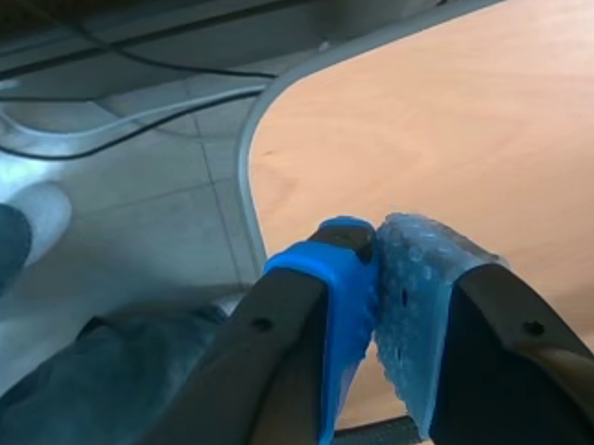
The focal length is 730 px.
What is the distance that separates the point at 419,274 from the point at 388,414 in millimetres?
261

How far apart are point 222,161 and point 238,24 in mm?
449

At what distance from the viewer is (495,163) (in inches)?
13.21

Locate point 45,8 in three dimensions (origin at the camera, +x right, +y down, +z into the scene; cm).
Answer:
(-17.4, -14.8, 50.3)

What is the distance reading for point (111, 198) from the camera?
3.475 ft

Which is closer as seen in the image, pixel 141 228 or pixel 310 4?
pixel 310 4

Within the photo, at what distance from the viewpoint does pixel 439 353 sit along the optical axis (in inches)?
4.27

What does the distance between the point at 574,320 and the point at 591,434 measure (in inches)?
11.48

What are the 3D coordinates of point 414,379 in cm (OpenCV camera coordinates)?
(1.9, 2.6, 11.8)

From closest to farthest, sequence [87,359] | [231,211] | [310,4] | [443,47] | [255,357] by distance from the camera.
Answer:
[255,357], [443,47], [310,4], [87,359], [231,211]

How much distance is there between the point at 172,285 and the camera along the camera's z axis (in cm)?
107.2

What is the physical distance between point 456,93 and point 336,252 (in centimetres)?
23.7

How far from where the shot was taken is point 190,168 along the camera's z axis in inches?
41.14

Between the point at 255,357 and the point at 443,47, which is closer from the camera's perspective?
the point at 255,357

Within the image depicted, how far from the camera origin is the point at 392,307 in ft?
0.41

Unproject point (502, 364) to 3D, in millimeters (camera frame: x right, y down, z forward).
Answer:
(26, 18, 89)

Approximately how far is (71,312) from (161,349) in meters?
0.31

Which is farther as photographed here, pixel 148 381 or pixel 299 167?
pixel 148 381

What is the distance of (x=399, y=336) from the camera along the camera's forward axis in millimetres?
123

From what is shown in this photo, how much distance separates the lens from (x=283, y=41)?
751 millimetres

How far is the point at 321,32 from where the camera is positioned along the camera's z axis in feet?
2.45

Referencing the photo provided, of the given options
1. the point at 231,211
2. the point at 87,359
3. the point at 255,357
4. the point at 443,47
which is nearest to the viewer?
the point at 255,357

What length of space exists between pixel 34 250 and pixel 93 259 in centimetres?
13.7
